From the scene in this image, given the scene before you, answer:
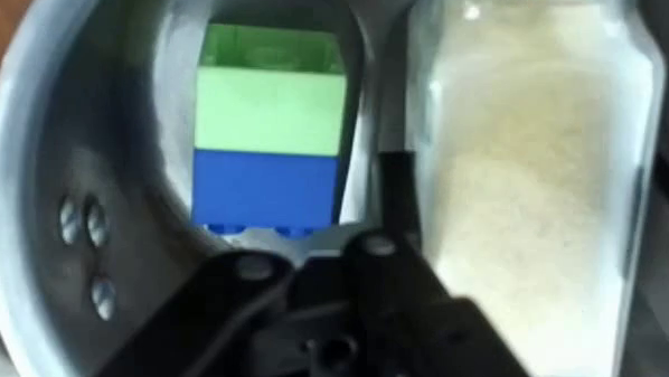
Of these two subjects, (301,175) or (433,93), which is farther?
(301,175)

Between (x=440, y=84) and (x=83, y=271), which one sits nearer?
(x=440, y=84)

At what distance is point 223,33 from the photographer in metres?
0.185

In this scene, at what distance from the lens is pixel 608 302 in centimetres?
15.4

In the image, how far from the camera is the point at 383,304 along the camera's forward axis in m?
0.107

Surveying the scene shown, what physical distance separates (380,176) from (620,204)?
44 millimetres

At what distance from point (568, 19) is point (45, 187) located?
0.103 meters

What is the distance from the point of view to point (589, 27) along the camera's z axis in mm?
136

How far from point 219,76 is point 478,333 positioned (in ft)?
0.301

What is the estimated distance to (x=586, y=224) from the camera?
14.7 centimetres

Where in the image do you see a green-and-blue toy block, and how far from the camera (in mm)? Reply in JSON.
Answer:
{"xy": [269, 133], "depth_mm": 176}

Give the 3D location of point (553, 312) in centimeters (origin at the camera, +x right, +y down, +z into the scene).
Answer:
(4.1, 2.3, 15.4)

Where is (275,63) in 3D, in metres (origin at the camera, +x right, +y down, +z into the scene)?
(-0.012, -0.027, 0.174)

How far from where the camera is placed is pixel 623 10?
138 mm

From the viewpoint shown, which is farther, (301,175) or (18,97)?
(301,175)

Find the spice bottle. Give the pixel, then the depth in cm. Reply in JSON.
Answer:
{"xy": [540, 73], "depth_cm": 13.8}

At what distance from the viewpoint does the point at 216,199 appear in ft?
0.596

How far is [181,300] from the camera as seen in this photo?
4.47 inches

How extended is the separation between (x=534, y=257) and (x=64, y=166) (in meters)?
0.095
